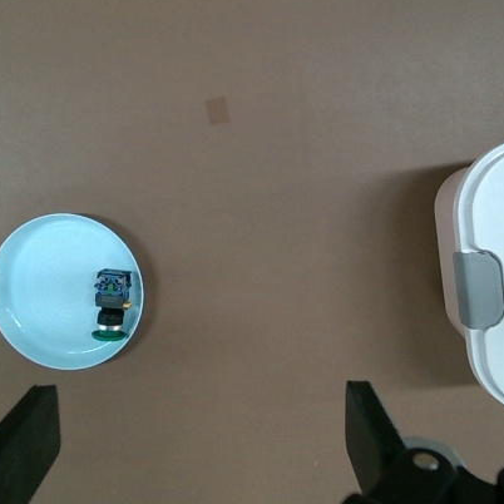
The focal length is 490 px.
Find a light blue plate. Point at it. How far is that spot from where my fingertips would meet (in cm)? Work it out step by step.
Where the fingertips would meet: pixel (205, 392), depth ≈ 16.4 cm
Light blue plate: pixel (44, 271), depth ≈ 58.0 cm
Forward = object depth − fingertip depth = 58.0 − 16.4 = 41.6 cm
Right of the fingertips ≈ -21.9 cm
Down from the fingertips ≈ 1.3 cm
Total distance = √(forward² + right² + down²) = √(41.6² + (-21.9)² + 1.3²) = 47.0 cm
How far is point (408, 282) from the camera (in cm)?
55.7
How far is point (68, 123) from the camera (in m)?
0.567
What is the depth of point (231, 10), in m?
0.547
